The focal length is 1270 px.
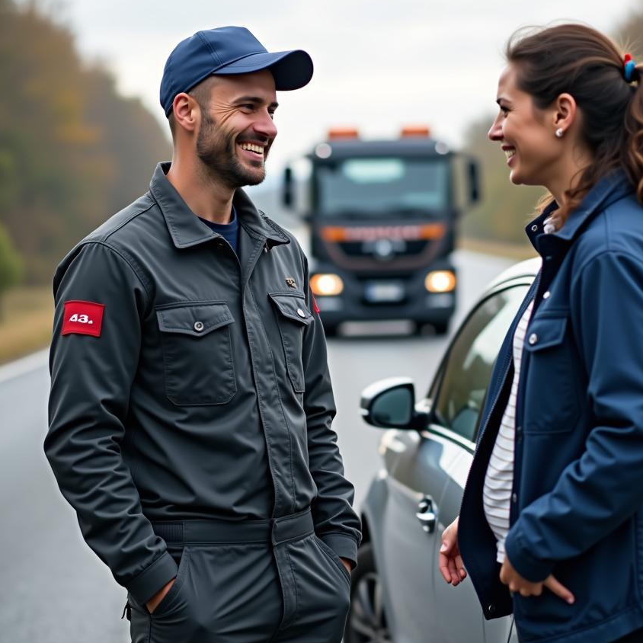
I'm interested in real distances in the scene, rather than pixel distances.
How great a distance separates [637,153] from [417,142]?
57.8ft

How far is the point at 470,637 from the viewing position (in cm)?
319

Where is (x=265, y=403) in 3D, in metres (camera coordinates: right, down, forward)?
(-0.12, 0.17, 2.70)

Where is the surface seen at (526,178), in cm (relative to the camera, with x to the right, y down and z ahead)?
(39, -27, 240)

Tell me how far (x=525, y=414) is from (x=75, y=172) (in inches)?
2560

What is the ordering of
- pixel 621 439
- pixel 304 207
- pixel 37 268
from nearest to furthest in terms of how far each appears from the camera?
1. pixel 621 439
2. pixel 304 207
3. pixel 37 268

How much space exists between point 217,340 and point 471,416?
1332 millimetres

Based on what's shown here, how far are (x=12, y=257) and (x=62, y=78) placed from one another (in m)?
31.2

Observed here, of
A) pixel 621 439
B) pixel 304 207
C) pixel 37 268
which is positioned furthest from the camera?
pixel 37 268

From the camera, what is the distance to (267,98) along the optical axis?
2816 mm

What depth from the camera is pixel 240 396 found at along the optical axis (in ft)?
8.71

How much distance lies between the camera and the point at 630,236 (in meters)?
2.15

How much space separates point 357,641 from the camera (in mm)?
4592

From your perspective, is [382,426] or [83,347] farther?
[382,426]

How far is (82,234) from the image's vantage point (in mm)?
68675

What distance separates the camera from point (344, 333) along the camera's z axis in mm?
21964

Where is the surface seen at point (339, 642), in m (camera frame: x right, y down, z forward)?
(0.04, 0.73, 2.86)

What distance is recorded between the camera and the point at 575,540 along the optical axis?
6.83ft

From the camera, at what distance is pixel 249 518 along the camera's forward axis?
2643mm

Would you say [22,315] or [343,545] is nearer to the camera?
[343,545]

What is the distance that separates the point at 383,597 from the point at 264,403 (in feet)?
5.70

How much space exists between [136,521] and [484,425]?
2.32 feet

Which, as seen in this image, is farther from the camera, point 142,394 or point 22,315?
point 22,315
